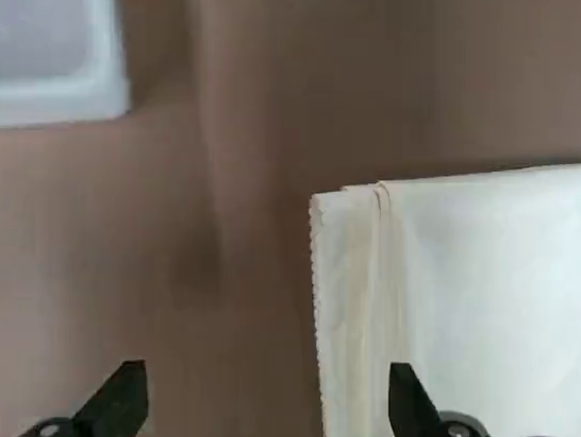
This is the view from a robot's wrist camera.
camera-to-surface at (553, 143) distance	29.3 cm.
camera-to-surface at (518, 333) distance	27.7 cm.
the surface at (61, 179) camera distance	22.5 cm.
depth reading for the surface at (527, 38)	28.4 cm.
distance from camera to the surface at (343, 362)	25.3 cm.
camera range to the surface at (296, 349)	25.8 cm.
